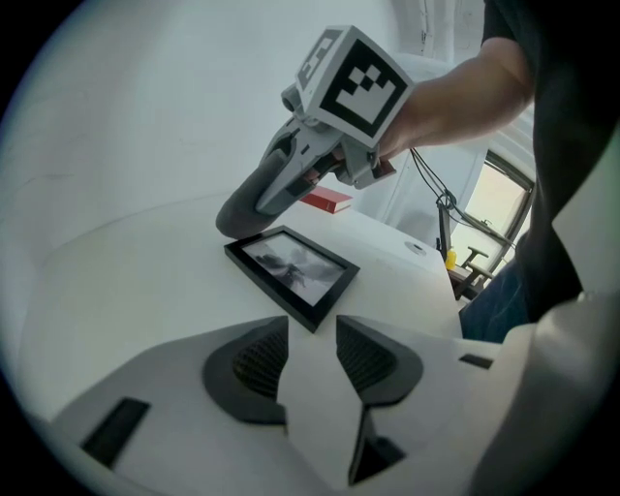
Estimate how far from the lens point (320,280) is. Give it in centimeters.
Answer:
17.5 cm
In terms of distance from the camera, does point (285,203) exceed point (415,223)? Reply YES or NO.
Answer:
NO
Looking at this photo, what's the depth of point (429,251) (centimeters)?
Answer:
35.5 cm
